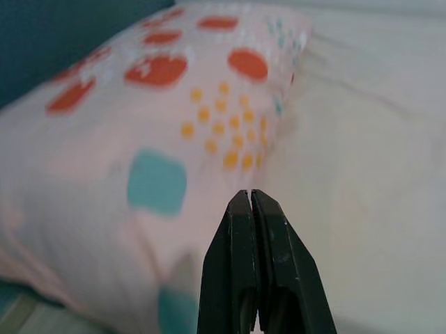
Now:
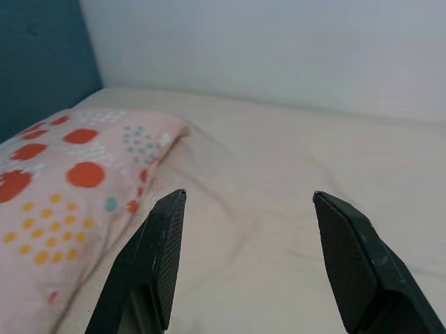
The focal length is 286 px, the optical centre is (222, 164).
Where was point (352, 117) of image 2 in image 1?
out of view
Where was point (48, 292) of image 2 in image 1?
hidden
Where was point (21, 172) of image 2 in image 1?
[169, 56]
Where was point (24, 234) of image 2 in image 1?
[205, 128]
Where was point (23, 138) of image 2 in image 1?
[143, 25]
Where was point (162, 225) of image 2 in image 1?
on the gripper
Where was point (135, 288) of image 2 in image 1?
on the gripper
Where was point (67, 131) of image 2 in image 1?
[195, 18]
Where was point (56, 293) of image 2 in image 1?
hidden
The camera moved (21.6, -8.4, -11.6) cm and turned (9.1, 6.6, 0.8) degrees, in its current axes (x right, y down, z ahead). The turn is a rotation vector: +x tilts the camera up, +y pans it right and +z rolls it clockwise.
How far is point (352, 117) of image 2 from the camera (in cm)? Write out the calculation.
Match in image 1: out of view, so can't triangulate
Estimated depth ~ 86.4 cm
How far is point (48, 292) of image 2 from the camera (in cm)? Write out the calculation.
Match in image 1: hidden, so can't triangulate
Estimated depth ~ 36.5 cm
